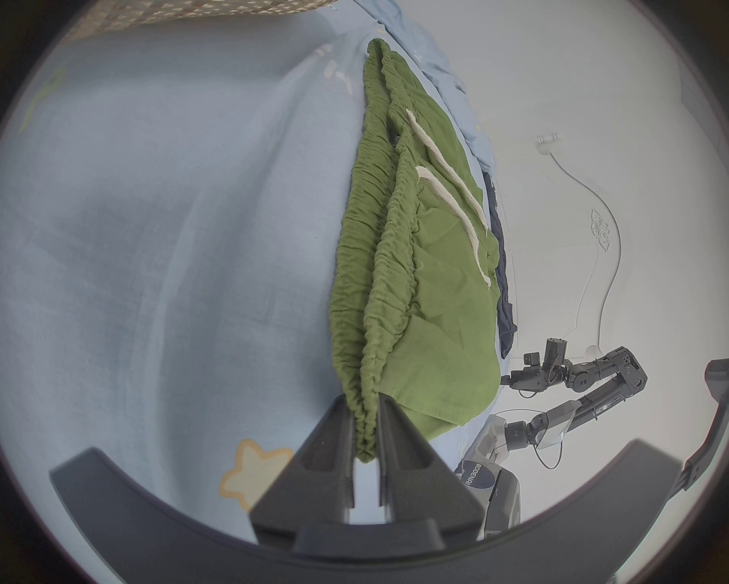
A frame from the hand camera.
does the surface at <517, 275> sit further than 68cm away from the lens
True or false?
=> True.
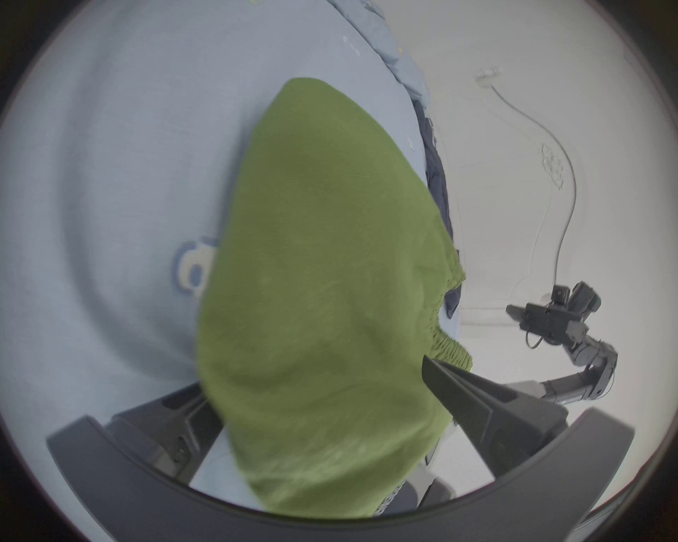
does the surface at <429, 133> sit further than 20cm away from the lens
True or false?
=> True.
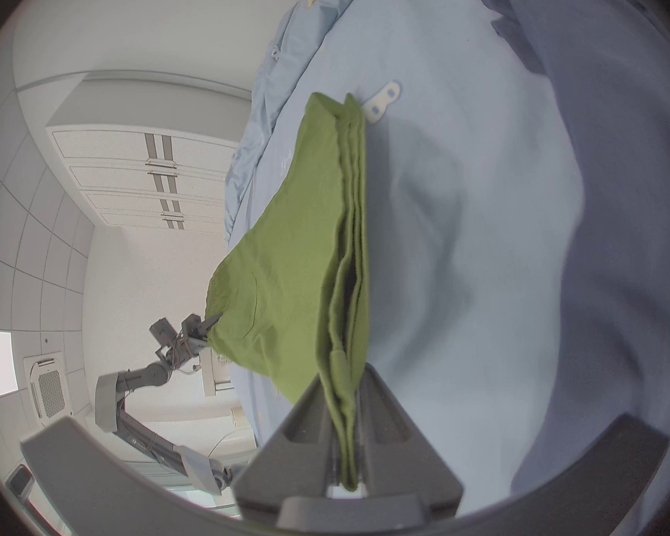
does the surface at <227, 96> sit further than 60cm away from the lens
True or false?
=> True.
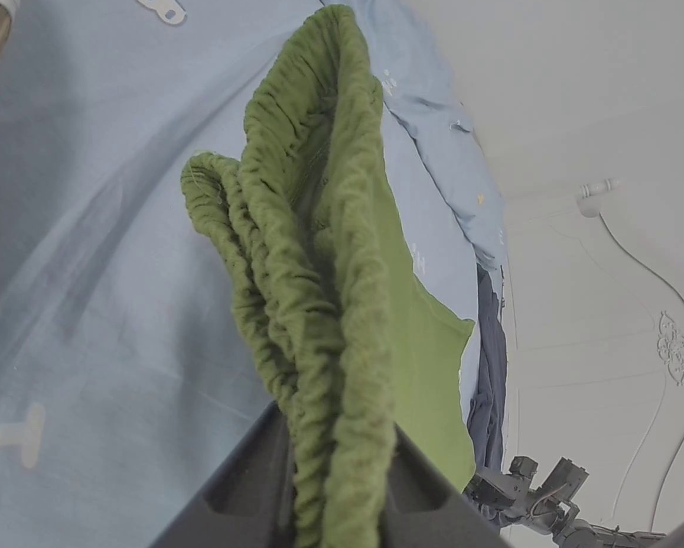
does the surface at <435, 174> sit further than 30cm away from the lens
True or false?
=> True.
